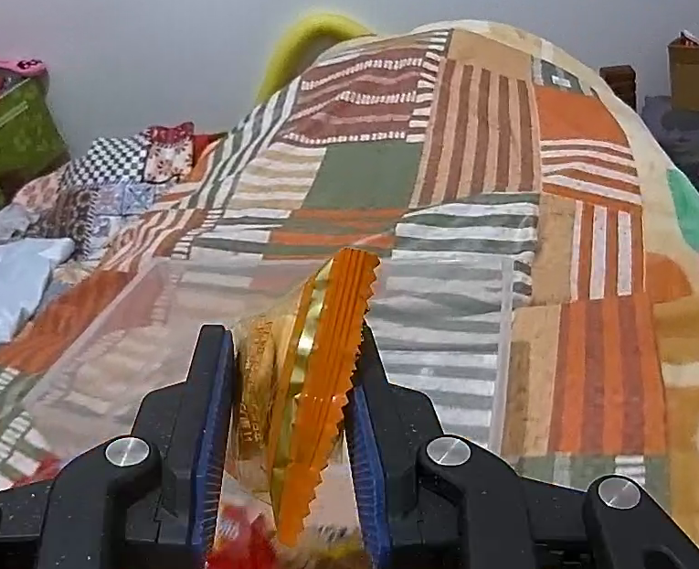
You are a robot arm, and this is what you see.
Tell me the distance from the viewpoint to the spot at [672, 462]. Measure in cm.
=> 25.6 centimeters
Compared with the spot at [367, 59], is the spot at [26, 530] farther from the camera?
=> no
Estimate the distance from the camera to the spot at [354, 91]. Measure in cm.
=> 66.2 centimeters
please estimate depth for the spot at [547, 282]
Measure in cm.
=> 43.2 centimeters
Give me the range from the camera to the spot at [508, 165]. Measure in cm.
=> 51.9 centimeters
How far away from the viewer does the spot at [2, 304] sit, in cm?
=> 77.2 centimeters
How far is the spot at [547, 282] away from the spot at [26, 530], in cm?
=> 42.1 centimeters
